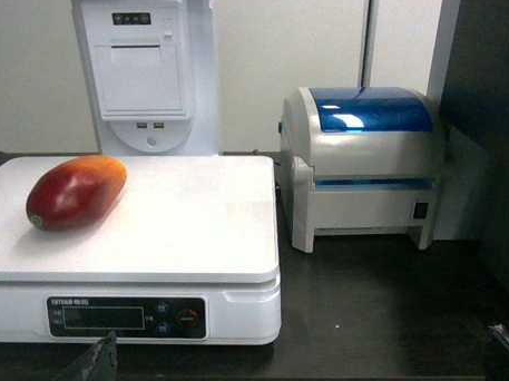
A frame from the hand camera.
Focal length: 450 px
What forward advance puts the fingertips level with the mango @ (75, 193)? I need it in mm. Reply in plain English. In the pointing direction, the distance still to close between the jaws and the mango @ (75, 193) is 282mm.
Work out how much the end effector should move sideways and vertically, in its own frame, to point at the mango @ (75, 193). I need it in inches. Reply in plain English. In the gripper frame, pointing the fingers straight at the mango @ (75, 193) calls for a shift of 6.6in left and 3.3in down.
